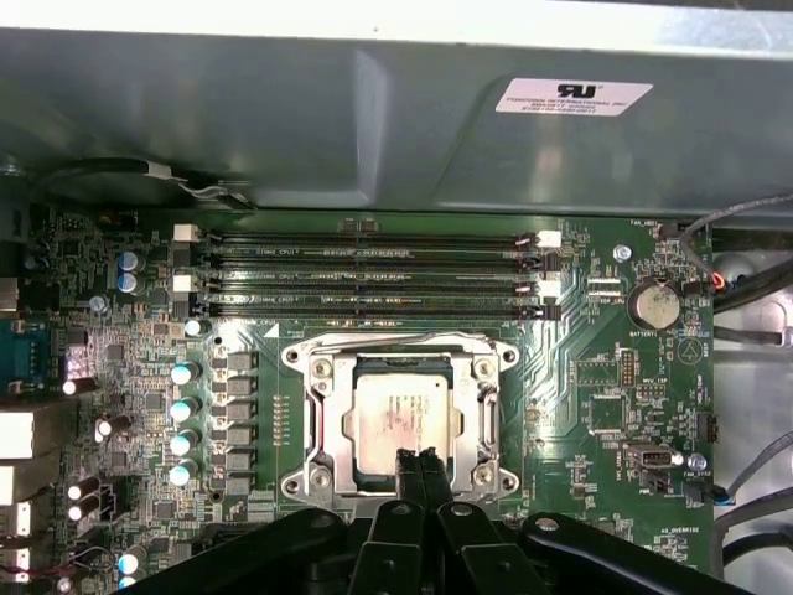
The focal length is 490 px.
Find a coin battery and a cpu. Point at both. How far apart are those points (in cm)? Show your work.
Coin battery: at (652, 303), depth: about 21.7 cm
Cpu: at (393, 415), depth: about 20.8 cm
Offset in the image plane: about 12.5 cm
Depth offset = 21.7 - 20.8 = 0.9 cm
Total distance = sqrt(offset in the image plane^2 + depth offset^2) = sqrt(12.5^2 + 0.9^2) = 12.5 cm
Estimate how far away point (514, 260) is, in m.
0.216
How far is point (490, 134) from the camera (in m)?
0.131
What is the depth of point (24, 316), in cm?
20.6
